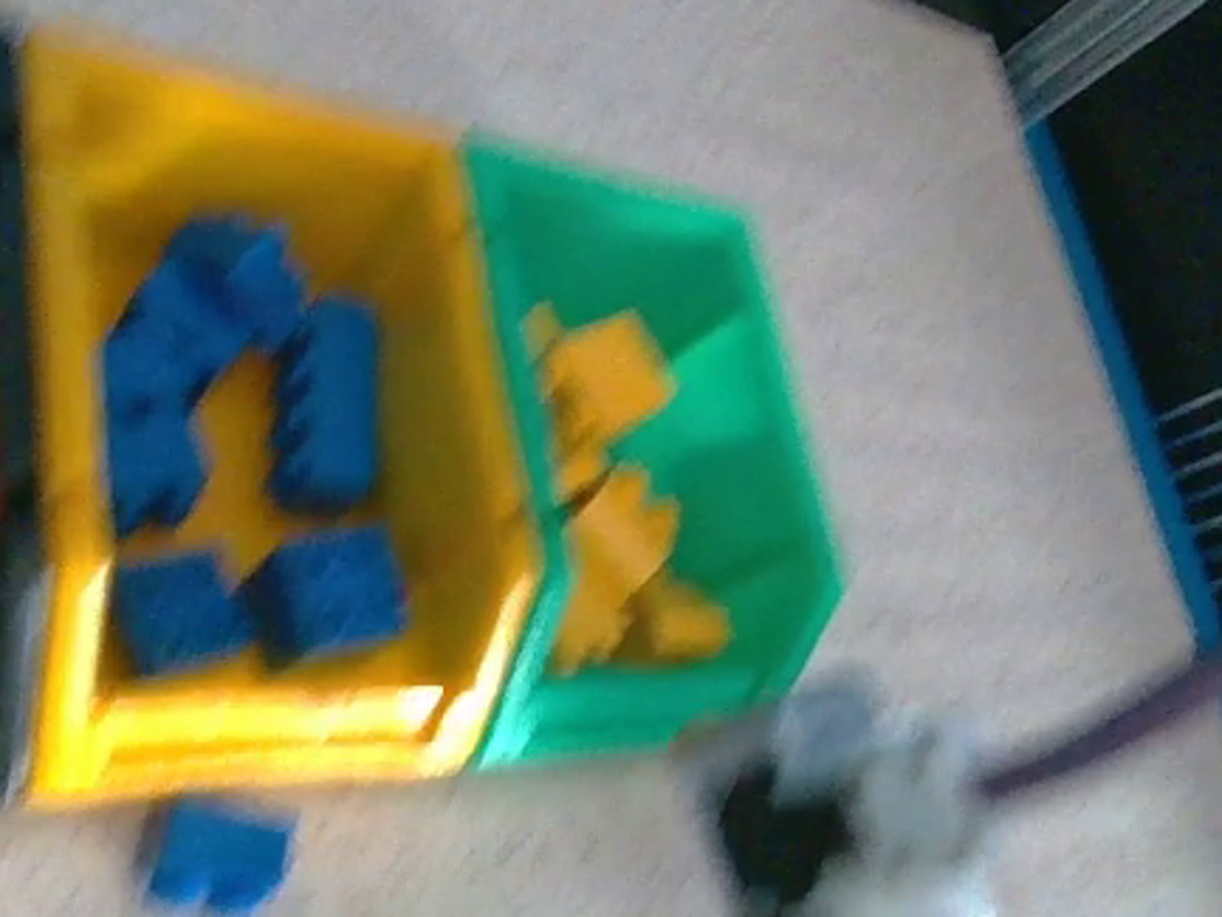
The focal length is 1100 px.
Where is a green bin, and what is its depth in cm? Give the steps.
Pixel: (596, 246)
Endpoints: (649, 187), (660, 742)
Apparent size = sqrt((660 - 649)^2 + (742 - 187)^2) = 555 px
Real size ≈ 18.2 cm
Distance = focal length * real size / apparent size = 1100 * 18.2 / 555 = 36.1 cm
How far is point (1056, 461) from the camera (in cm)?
60.4
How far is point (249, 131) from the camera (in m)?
0.294
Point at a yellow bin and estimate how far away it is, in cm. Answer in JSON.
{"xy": [139, 142], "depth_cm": 29.1}
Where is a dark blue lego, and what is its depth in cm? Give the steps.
Pixel: (328, 393)
Endpoints: (324, 297), (324, 512)
Apparent size = 512 - 297 = 215 px
Real size ≈ 6.6 cm
Distance = focal length * real size / apparent size = 1100 * 6.6 / 215 = 33.8 cm
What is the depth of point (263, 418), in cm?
34.6
